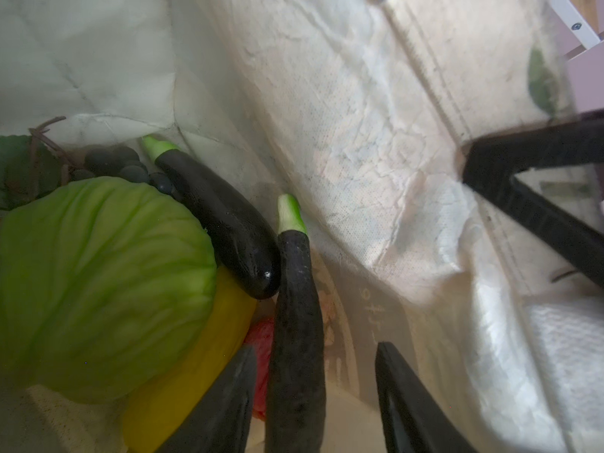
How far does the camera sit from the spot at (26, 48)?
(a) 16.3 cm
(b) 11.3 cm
(b)

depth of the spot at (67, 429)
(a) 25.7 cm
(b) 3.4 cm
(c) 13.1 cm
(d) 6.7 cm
(c)

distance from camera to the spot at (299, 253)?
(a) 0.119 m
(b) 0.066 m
(a)

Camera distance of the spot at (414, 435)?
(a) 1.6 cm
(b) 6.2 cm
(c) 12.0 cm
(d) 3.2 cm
(b)

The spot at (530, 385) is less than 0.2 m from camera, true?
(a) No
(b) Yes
(b)

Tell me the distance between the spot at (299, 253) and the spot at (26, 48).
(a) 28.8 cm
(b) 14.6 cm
(b)

